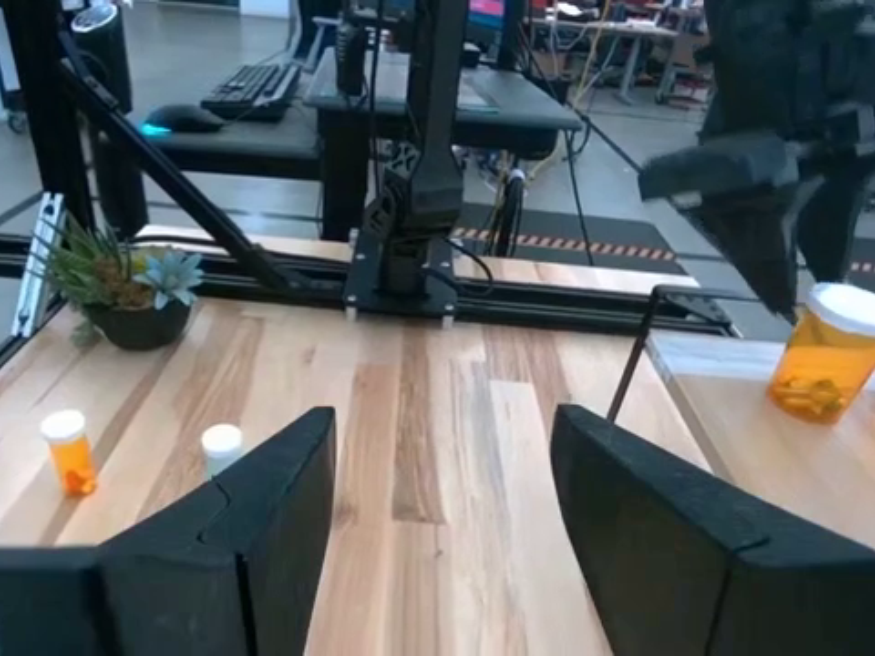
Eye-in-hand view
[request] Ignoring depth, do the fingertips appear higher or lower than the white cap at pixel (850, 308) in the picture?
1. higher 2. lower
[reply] 2
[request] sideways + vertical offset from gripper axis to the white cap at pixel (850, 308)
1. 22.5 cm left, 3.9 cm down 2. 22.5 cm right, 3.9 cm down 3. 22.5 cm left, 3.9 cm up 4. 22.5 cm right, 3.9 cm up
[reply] 2
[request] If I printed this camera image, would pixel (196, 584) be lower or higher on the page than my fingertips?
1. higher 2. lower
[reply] 2
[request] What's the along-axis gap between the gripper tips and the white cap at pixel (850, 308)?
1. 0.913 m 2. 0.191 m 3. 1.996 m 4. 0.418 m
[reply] 2
